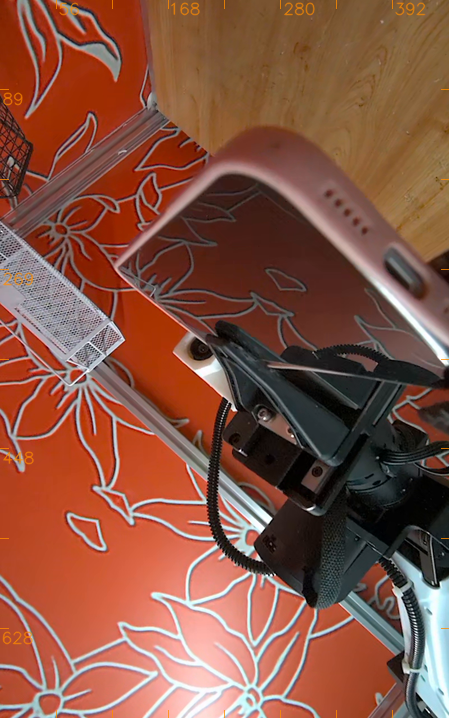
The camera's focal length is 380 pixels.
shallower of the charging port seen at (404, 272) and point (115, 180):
charging port seen at (404, 272)
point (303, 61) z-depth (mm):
417
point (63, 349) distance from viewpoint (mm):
528
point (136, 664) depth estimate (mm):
633
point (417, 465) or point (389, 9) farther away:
point (389, 9)
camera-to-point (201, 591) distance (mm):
655
